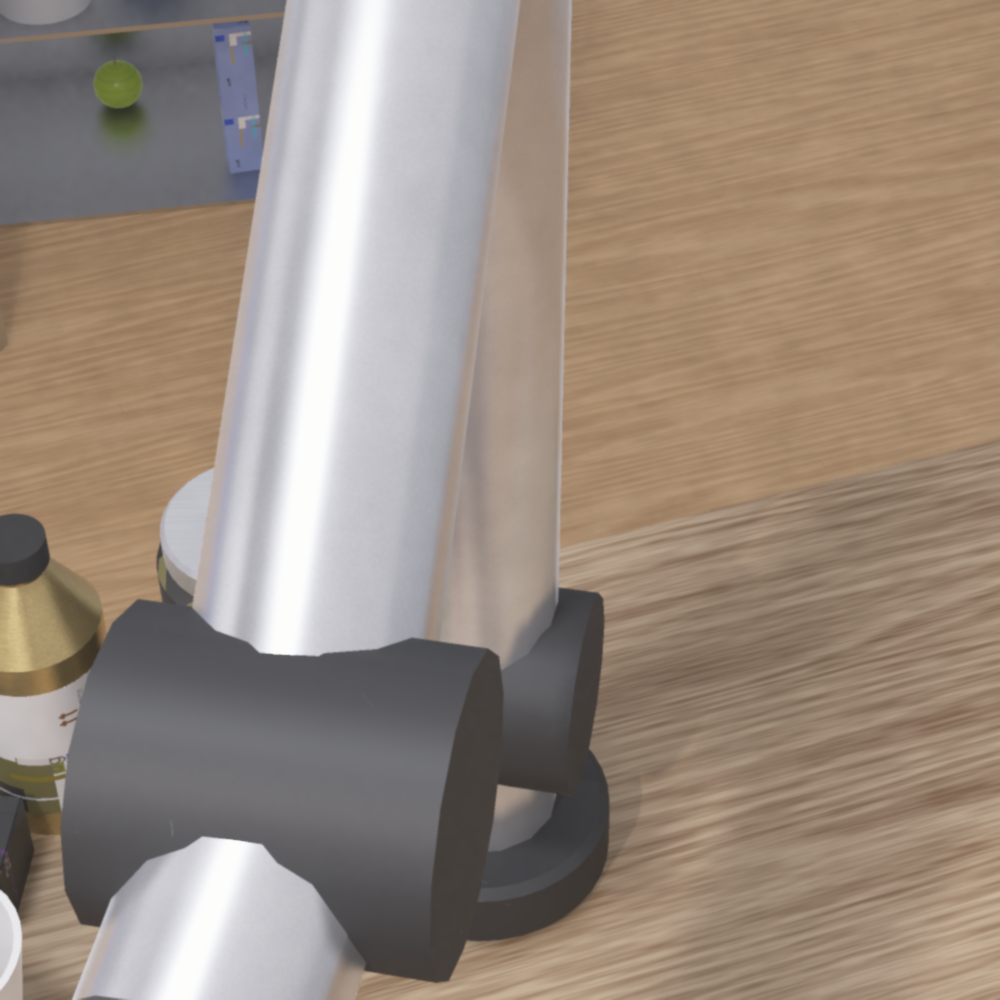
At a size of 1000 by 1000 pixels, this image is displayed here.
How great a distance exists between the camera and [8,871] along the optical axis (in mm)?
1048

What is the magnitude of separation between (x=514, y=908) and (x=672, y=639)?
0.196 m

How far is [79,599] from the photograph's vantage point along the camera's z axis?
1.040 m

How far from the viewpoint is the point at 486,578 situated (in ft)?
3.095

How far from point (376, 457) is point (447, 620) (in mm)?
346

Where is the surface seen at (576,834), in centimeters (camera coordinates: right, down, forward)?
(3.3, 14.3, 104.9)

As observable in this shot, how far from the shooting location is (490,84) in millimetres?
661

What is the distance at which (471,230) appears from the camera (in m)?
0.649

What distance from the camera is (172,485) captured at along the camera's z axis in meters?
2.637

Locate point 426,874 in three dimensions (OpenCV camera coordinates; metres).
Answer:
(-0.017, 0.088, 0.575)

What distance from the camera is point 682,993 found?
103.0 centimetres

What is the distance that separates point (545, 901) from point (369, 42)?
491mm

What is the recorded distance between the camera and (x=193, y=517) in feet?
3.364

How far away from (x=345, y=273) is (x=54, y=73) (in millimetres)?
2687

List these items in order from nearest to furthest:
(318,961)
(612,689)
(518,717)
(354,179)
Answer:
1. (318,961)
2. (354,179)
3. (518,717)
4. (612,689)

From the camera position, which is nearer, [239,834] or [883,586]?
[239,834]

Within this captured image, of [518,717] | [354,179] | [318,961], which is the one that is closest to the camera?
[318,961]

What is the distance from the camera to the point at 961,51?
3.231 m

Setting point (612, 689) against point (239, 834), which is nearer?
point (239, 834)

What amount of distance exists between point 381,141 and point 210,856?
19.1 centimetres

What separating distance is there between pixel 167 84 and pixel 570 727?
7.740 ft

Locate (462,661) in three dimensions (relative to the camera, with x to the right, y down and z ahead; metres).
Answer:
(-0.009, 0.040, 0.602)

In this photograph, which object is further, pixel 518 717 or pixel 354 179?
pixel 518 717
